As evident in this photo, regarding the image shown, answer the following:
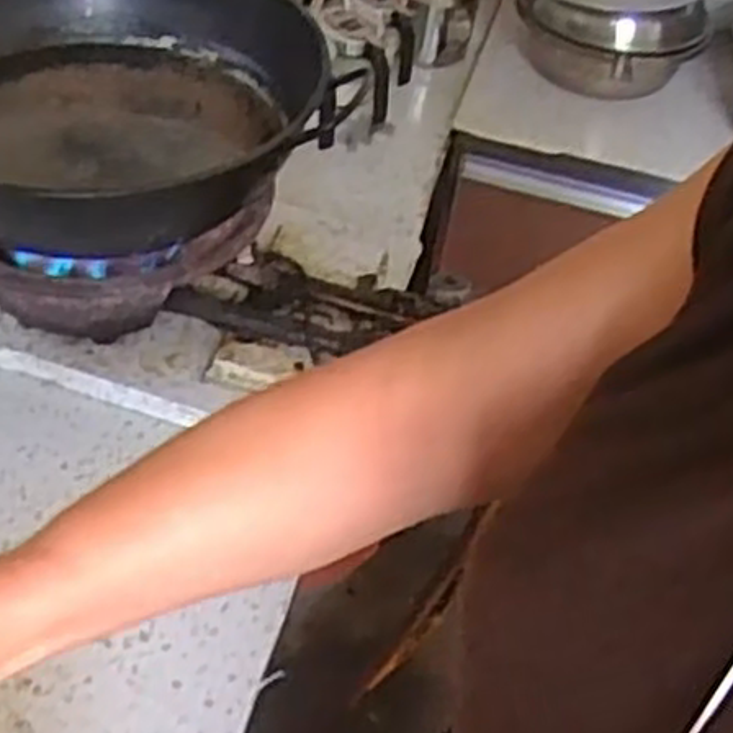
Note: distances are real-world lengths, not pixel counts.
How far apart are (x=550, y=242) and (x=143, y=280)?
82.7cm

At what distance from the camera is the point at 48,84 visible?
945 millimetres

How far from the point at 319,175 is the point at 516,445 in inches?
29.17

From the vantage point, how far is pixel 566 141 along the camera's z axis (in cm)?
123.7

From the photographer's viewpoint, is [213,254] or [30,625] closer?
[30,625]

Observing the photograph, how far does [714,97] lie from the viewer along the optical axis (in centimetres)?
124.5

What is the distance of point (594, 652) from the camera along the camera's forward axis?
1.003 ft

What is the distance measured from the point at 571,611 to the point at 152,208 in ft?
1.687

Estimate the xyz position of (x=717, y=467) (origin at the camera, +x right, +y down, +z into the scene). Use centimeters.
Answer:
(9.0, 2.5, 29.3)

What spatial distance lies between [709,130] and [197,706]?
847mm

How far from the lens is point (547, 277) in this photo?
16.81 inches

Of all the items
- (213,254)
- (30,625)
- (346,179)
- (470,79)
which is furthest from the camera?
(470,79)

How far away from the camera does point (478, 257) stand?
4.996ft

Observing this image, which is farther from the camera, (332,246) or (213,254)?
(332,246)

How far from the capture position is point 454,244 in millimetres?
1517

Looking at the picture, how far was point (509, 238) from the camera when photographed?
1.525m

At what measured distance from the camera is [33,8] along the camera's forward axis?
944 millimetres

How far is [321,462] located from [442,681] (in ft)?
3.733

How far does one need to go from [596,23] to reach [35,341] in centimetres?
68.1

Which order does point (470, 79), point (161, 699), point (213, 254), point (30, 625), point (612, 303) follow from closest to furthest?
1. point (612, 303)
2. point (30, 625)
3. point (161, 699)
4. point (213, 254)
5. point (470, 79)

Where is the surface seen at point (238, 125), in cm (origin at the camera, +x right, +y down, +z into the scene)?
(-10.9, -20.5, 93.8)

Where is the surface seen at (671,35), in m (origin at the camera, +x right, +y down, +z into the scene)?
(0.330, -0.358, 1.197)

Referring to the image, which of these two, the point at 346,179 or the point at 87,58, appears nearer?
the point at 87,58
